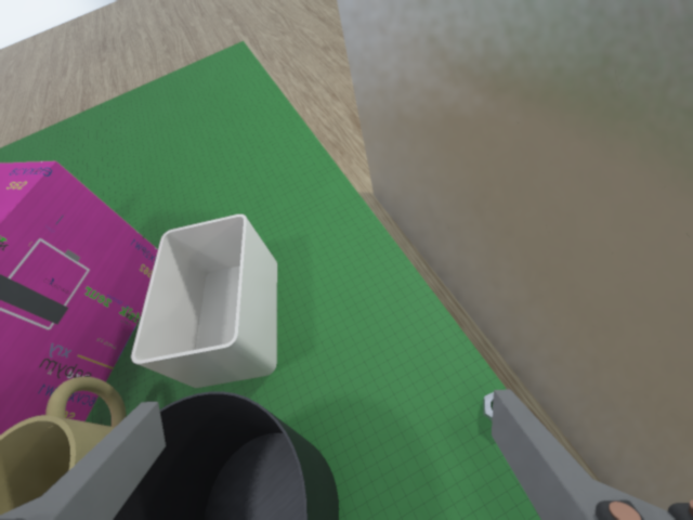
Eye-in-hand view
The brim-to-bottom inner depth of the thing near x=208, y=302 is 7.1 centimetres.
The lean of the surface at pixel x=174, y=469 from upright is 5 deg.
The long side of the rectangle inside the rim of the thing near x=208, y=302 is 12.0 centimetres.
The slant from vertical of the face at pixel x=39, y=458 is 0 deg.
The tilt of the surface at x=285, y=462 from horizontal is 0 deg.
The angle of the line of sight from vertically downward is 35 deg.
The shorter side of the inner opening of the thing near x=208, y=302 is 7.7 centimetres.
